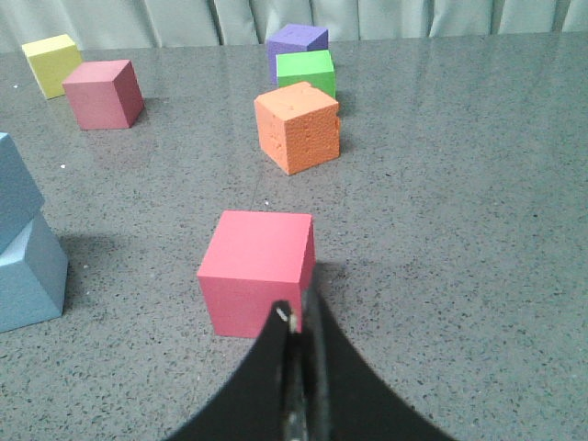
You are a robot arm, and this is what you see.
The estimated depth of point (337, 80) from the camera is 60 centimetres.
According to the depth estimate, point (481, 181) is 41 centimetres from the camera.
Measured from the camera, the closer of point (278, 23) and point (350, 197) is point (350, 197).
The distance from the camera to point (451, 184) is 41 centimetres.
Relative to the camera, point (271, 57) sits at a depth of 58 centimetres.
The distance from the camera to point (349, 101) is 55 centimetres.
